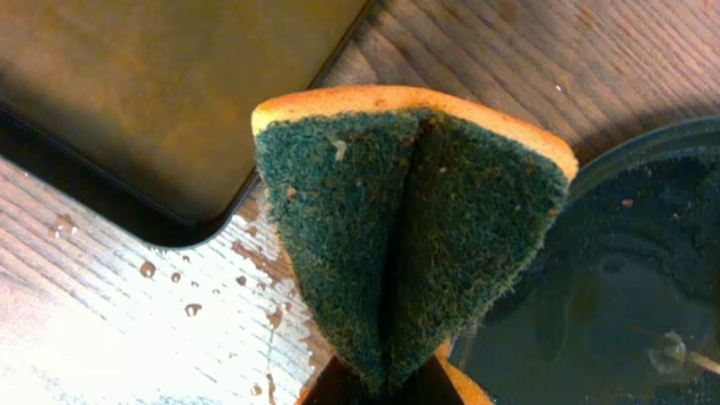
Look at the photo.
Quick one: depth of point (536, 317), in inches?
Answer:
9.5
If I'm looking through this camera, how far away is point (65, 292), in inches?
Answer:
8.6
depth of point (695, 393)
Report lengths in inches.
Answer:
10.0
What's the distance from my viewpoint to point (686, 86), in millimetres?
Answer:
247
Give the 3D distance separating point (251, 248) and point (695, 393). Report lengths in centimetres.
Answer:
28.5
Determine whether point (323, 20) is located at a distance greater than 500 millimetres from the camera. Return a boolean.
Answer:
false
